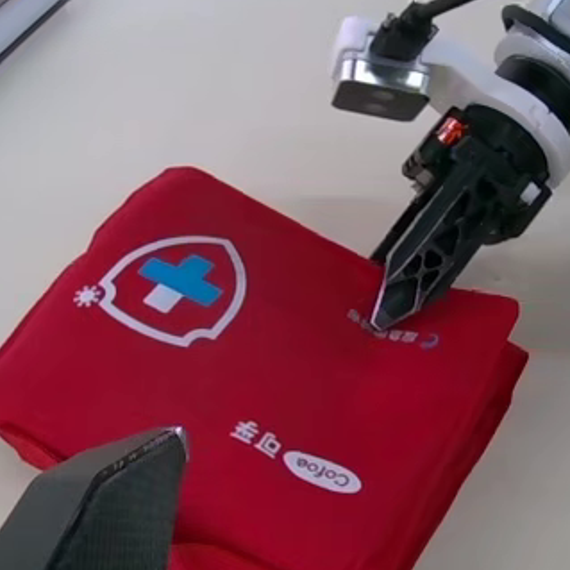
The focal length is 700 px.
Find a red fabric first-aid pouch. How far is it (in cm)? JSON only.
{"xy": [204, 315], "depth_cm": 27.8}
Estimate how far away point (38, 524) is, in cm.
6.9
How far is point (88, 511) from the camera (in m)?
0.070
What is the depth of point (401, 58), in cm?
27.9
